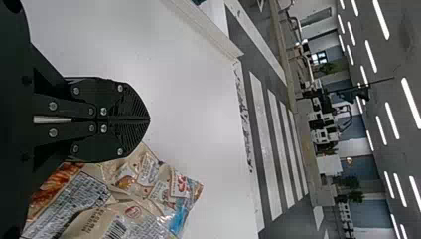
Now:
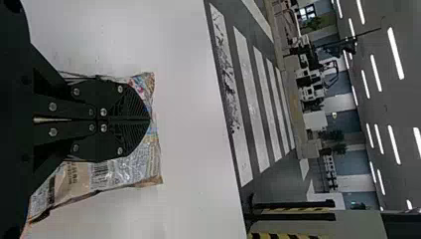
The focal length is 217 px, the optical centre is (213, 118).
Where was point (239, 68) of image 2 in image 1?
[254, 110]
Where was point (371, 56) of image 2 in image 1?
[386, 103]
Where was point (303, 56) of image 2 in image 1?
[315, 99]
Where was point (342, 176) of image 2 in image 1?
[359, 228]
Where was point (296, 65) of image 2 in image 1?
[309, 108]
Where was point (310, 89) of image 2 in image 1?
[323, 132]
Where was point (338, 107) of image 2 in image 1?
[352, 151]
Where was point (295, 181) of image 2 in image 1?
[309, 231]
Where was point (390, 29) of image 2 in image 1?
[404, 80]
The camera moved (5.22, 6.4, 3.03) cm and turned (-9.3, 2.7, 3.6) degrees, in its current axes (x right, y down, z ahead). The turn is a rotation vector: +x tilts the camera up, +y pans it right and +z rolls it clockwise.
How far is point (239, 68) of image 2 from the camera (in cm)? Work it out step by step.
Match in image 1: (254, 110)
Lens distortion: small
With the camera's turn undone = (254, 110) rotated by (9.3, -2.7, -3.6) degrees = (242, 72)
Shift in y = 72 - 68 = 4 px, too small to triangulate
Depth ≈ 317.9 cm
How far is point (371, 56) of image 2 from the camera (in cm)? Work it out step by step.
Match in image 1: (386, 103)
Lens distortion: small
With the camera's turn undone = (386, 103) rotated by (9.3, -2.7, -3.6) degrees = (372, 58)
Shift in y = 58 - 56 = 2 px, too small to triangulate
Depth ≈ 721.5 cm
